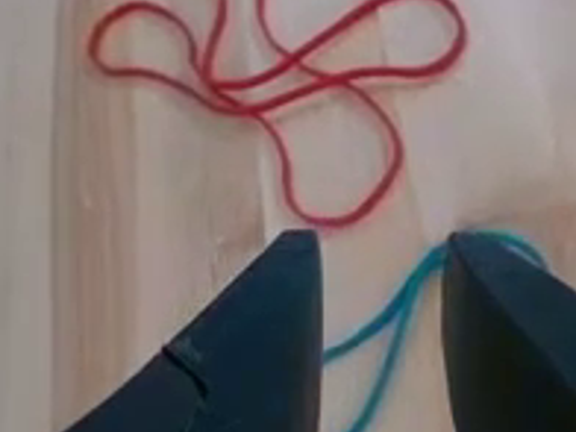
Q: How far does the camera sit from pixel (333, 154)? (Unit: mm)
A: 286mm
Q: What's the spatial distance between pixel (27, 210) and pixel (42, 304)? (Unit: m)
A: 0.037m
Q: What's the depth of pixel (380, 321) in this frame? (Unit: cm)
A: 25.7cm
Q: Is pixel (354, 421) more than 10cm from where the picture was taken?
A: yes
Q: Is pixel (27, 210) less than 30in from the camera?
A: yes
